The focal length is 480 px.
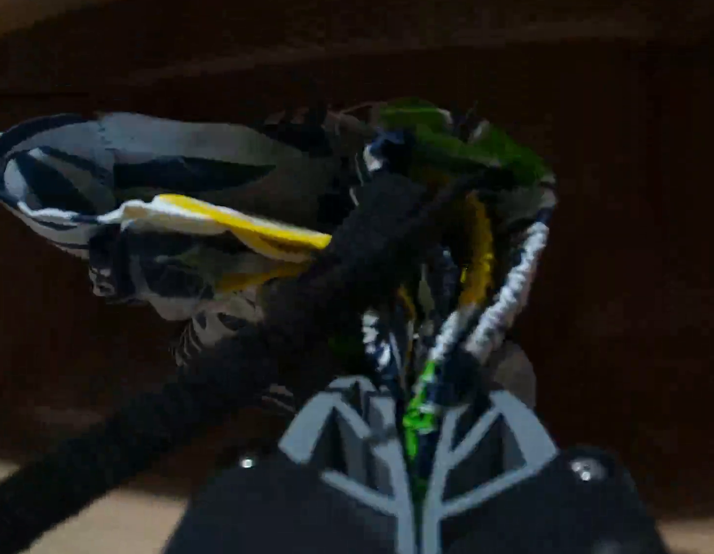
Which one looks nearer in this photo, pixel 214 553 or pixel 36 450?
pixel 214 553

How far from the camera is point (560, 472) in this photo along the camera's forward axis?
7.1 centimetres

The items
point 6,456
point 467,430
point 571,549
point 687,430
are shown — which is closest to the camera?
point 571,549

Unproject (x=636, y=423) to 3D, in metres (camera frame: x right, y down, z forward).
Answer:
(0.101, 0.056, 0.163)

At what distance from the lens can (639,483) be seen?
14.0 centimetres

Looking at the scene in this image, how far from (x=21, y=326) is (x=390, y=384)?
0.252 meters

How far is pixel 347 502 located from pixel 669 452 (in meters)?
0.133

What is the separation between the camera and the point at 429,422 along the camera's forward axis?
3.68 inches

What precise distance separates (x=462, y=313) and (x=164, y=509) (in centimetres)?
12.9

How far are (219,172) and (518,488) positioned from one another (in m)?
0.107

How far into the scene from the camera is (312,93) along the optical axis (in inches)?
11.39

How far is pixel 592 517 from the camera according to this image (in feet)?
0.204

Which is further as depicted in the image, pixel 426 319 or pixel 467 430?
pixel 426 319

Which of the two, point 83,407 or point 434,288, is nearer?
point 434,288

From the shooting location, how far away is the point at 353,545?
6.4 cm

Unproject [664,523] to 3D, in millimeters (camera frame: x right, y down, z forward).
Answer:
(87, 74, 124)

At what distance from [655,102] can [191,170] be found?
0.814 feet

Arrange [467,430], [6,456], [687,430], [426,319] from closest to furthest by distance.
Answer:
1. [467,430]
2. [426,319]
3. [687,430]
4. [6,456]

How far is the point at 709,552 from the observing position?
111 millimetres

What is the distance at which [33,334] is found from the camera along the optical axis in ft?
0.890

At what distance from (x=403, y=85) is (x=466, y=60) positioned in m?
0.039

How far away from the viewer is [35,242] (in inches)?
10.67

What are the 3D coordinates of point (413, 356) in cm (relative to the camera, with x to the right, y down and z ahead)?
(1.2, 1.8, 10.8)
